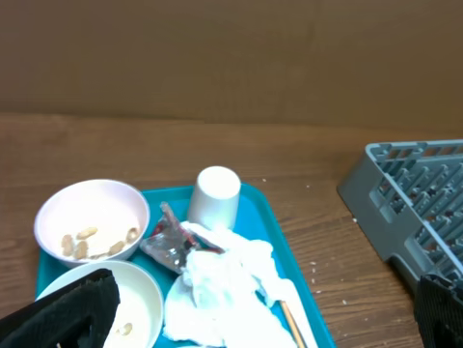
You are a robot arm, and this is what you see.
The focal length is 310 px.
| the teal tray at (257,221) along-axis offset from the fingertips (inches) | 13.1 |
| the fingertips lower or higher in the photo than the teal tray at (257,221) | lower |
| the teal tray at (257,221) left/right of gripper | left |
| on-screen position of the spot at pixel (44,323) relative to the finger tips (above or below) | below |
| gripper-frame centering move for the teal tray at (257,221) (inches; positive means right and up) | -0.6, -8.1 |
